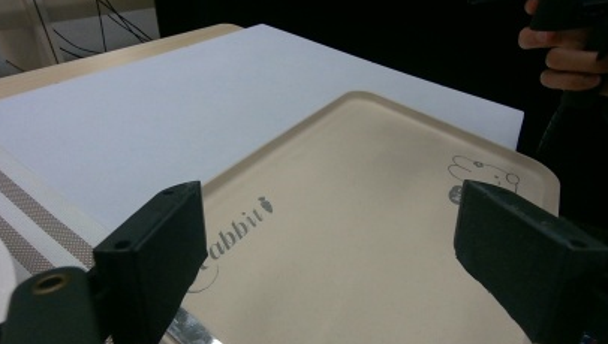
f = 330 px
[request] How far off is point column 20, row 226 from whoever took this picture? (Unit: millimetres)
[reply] It's roughly 247 mm from the lens.
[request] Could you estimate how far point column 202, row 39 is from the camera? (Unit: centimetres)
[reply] Maybe 61 cm.
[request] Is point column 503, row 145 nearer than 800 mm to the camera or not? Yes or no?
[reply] yes
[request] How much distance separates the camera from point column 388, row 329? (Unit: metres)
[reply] About 0.22 m.
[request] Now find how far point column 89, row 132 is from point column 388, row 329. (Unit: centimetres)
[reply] About 34 cm, straight-line.
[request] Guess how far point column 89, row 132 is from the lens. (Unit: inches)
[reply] About 13 in.
